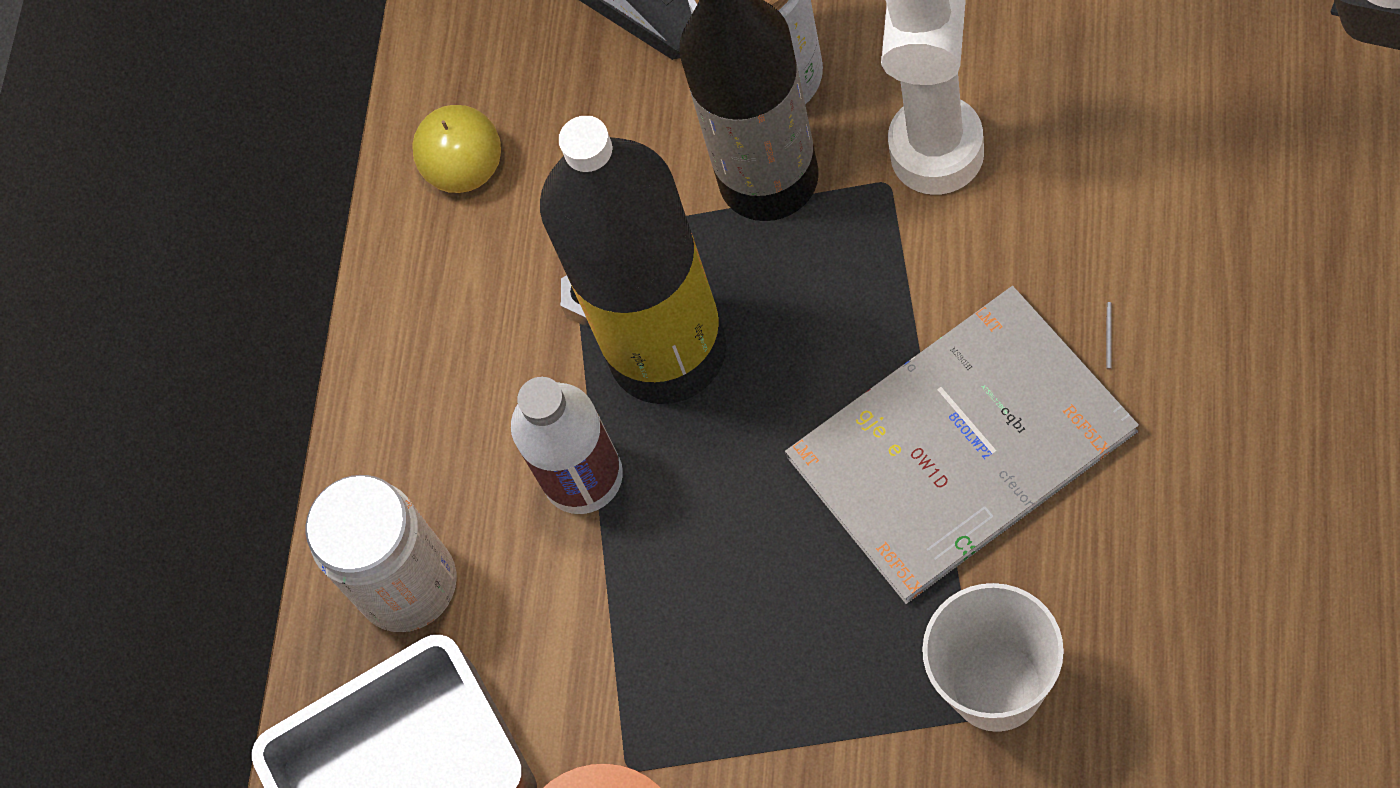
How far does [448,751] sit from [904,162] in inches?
20.96

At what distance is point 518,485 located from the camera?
63.51 inches

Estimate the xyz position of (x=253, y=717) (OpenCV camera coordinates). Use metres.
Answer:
(-0.404, 0.293, 2.030)

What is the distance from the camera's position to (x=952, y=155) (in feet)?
5.34

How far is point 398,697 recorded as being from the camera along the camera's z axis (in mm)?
1560

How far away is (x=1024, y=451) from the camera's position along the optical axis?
1.55 metres

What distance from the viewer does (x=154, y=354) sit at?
1792 millimetres

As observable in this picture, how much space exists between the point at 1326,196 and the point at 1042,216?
7.94 inches

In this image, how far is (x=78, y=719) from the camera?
66.05 inches

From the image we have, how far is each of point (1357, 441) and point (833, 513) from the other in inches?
14.23

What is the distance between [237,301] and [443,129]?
380 mm

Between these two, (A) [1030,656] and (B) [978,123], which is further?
(B) [978,123]

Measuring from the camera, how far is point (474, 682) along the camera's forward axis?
150.7cm

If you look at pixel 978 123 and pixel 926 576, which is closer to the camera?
pixel 926 576

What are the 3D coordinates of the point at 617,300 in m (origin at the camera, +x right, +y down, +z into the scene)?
(-0.054, -0.061, 1.462)

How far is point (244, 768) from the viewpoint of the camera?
6.601 ft
